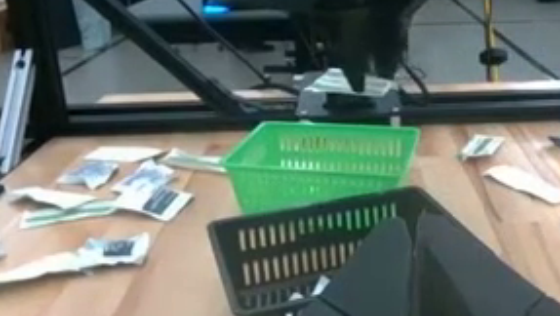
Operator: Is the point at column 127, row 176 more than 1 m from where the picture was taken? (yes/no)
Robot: No
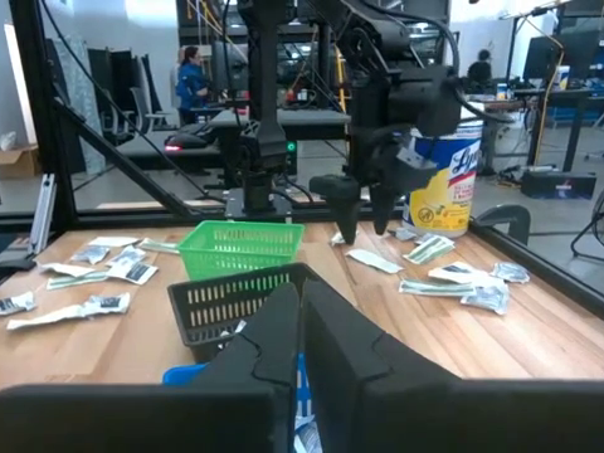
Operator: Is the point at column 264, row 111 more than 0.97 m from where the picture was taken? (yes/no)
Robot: No
